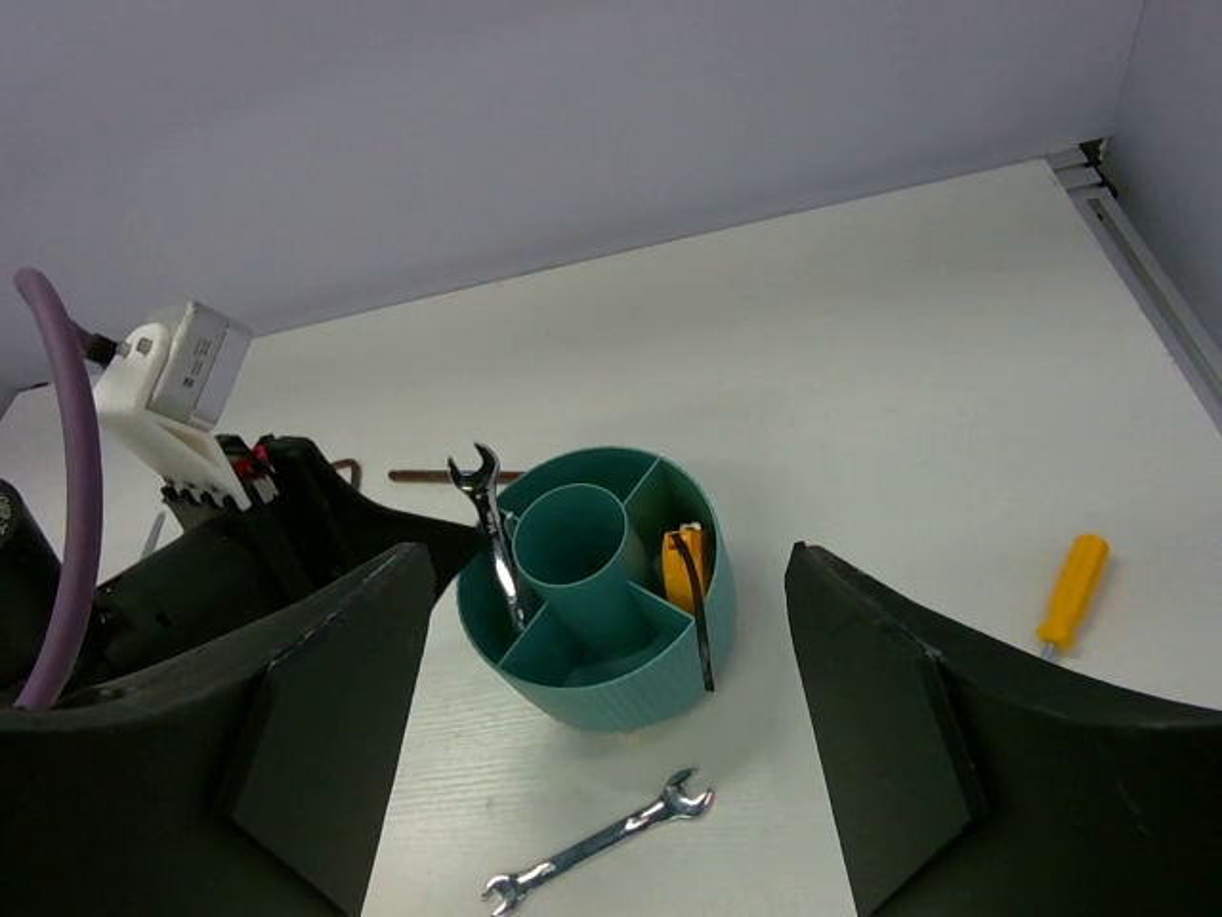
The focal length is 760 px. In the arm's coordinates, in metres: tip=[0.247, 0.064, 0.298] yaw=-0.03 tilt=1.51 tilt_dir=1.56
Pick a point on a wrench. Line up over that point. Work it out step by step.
Wrench: at (673, 803)
Going straight down, the gripper lands at: (772, 844)
Error right in the image ≈ -0.050 m
Error up in the image ≈ 0.022 m
Image right, in the arm's axes = (cos(yaw), sin(yaw)) = (cos(-0.03), sin(-0.03)) = (1.000, -0.030)
Image up, in the arm's axes = (-sin(yaw), cos(yaw)) = (0.030, 1.000)
Move = error right · image right + error up · image up = -0.050 · (1.000, -0.030) + 0.022 · (0.030, 1.000) = (-0.049, 0.024) m
New position = tip + move = (0.247, 0.064) + (-0.049, 0.024) = (0.198, 0.088) m
Distance to move = √((-0.049)² + 0.024²) = 0.055 m
Lined up already (within 0.02 m)? 0.055 ≥ 0.02, so no
